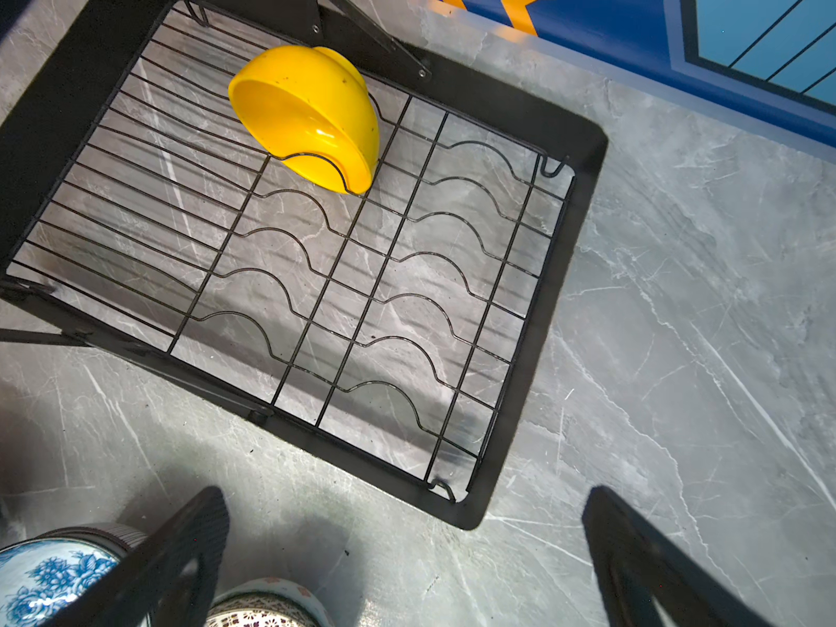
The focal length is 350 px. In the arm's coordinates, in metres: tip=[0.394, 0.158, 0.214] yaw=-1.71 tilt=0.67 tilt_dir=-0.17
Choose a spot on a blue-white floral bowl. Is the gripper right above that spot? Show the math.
Blue-white floral bowl: pixel (27, 580)
Where the gripper would land: (403, 420)
Offset right in the picture ≈ -0.240 m
Offset up in the picture ≈ -0.085 m
Picture right, in the arm's axes = (cos(yaw), sin(yaw)) = (cos(-1.71), sin(-1.71)) = (-0.139, -0.990)
Picture up, in the arm's axes = (-sin(yaw), cos(yaw)) = (0.990, -0.139)
Move = offset right * picture right + offset up * picture up = -0.240 * (-0.139, -0.990) + (-0.085) * (0.990, -0.139) = (-0.051, 0.249) m
New position = tip + move = (0.394, 0.158) + (-0.051, 0.249) = (0.343, 0.407) m
Length of the move = sqrt((-0.051)^2 + 0.249^2) = 0.254 m
Lined up (within 0.02 m)? 0.254 >= 0.02, so no
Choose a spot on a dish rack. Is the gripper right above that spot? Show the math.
Dish rack: pixel (348, 317)
Where the gripper would land: (403, 420)
Offset right in the picture ≈ -0.047 m
Offset up in the picture ≈ 0.080 m
Picture right, in the arm's axes = (cos(yaw), sin(yaw)) = (cos(-1.71), sin(-1.71)) = (-0.139, -0.990)
Picture up, in the arm's axes = (-sin(yaw), cos(yaw)) = (0.990, -0.139)
Move = offset right * picture right + offset up * picture up = -0.047 * (-0.139, -0.990) + 0.080 * (0.990, -0.139) = (0.086, 0.035) m
New position = tip + move = (0.394, 0.158) + (0.086, 0.035) = (0.480, 0.193) m
Length of the move = sqrt(0.086^2 + 0.035^2) = 0.093 m
Lined up (within 0.02 m)? 0.093 >= 0.02, so no
